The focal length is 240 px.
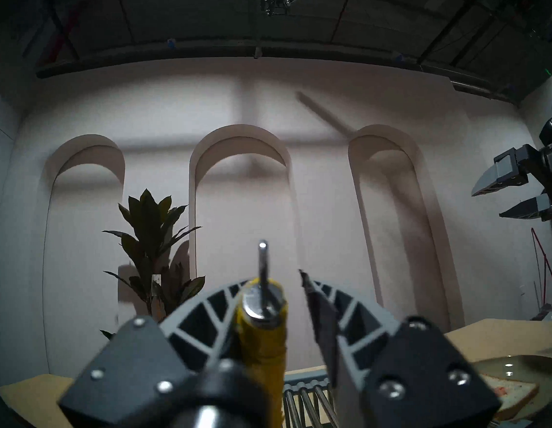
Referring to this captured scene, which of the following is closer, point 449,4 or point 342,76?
point 342,76

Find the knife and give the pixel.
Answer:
(262, 330)

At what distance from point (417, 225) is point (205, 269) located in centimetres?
189.4

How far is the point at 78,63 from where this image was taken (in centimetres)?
188.5

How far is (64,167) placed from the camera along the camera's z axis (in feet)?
6.075

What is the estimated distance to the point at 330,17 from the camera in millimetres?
2874

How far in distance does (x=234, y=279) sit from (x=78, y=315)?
123.3 centimetres

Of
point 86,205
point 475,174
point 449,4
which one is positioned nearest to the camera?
point 86,205

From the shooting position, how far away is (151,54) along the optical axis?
2016 mm

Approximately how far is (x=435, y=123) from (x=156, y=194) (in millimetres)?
2703

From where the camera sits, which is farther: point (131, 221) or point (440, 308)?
point (440, 308)

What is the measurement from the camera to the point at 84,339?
1504 mm

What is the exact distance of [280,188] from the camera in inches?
79.38

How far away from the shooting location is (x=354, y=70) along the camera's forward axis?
2.294 meters

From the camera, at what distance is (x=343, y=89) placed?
219.6cm

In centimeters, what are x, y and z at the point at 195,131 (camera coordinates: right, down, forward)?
(-65.6, -66.2, 187.0)

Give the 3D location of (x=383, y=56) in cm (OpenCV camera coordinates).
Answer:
(122.7, -181.0, 244.9)

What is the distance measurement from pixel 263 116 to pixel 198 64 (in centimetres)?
86.3
